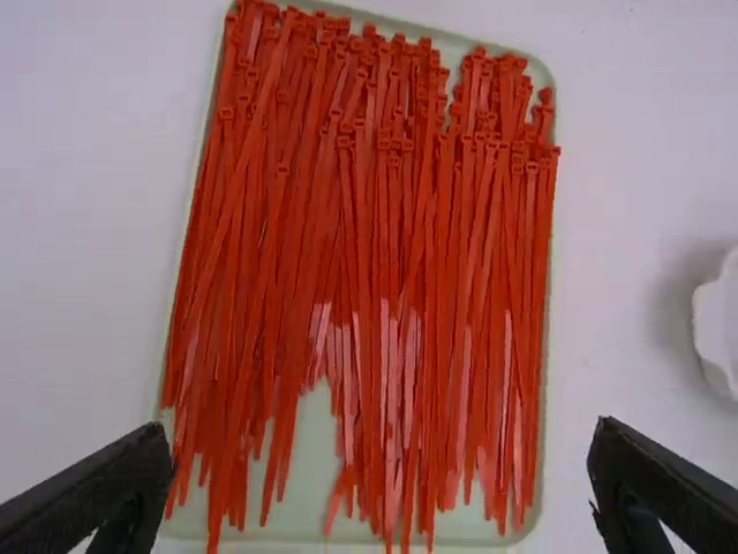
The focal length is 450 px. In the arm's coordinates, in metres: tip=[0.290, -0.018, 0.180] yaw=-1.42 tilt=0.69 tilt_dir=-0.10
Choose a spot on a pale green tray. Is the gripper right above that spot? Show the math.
Pale green tray: pixel (301, 439)
Going straight down, the gripper lands at: (316, 398)
Error right in the picture ≈ -0.009 m
Error up in the picture ≈ -0.026 m
Picture right, in the arm's axes = (cos(yaw), sin(yaw)) = (cos(-1.42), sin(-1.42)) = (0.150, -0.989)
Picture up, in the arm's axes = (-sin(yaw), cos(yaw)) = (0.989, 0.150)
Move = error right × picture right + error up × picture up = -0.009 × (0.150, -0.989) + (-0.026) × (0.989, 0.150) = (-0.027, 0.005) m
New position = tip + move = (0.290, -0.018) + (-0.027, 0.005) = (0.263, -0.013) m
Length of the move = √((-0.027)² + 0.005²) = 0.027 m
Lined up (within 0.02 m)? 0.027 ≥ 0.02, so no
